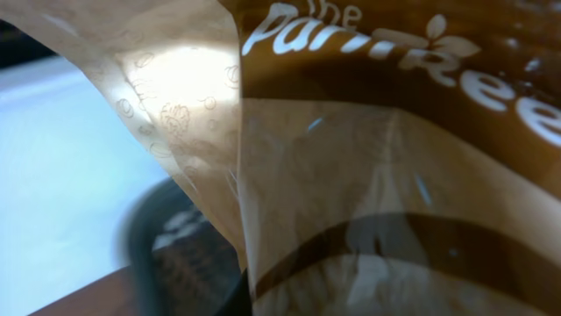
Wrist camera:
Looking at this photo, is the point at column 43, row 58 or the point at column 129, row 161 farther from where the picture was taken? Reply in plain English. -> Probably the point at column 129, row 161.
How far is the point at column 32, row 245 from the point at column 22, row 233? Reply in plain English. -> Approximately 1.2 inches.
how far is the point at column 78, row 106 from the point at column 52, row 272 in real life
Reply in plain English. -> Estimated: 12.4 inches.
